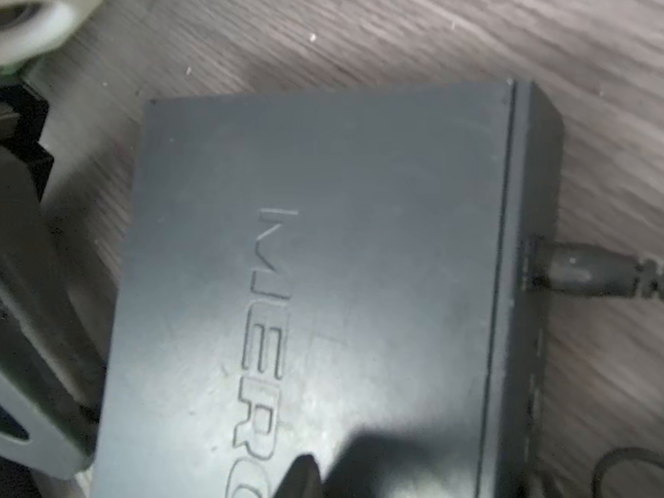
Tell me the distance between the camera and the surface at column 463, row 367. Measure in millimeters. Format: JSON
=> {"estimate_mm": 88}
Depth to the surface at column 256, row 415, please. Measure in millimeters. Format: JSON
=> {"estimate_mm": 117}
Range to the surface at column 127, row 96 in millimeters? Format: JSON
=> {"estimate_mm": 191}
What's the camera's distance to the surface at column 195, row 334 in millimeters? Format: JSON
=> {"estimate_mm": 131}
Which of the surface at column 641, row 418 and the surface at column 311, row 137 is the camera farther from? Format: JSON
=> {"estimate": "surface at column 311, row 137"}
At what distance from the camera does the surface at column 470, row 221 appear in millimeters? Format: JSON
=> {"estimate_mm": 89}
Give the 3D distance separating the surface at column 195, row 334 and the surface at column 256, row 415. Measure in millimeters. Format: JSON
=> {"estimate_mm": 25}
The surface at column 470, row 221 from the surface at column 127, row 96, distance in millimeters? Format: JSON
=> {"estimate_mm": 145}
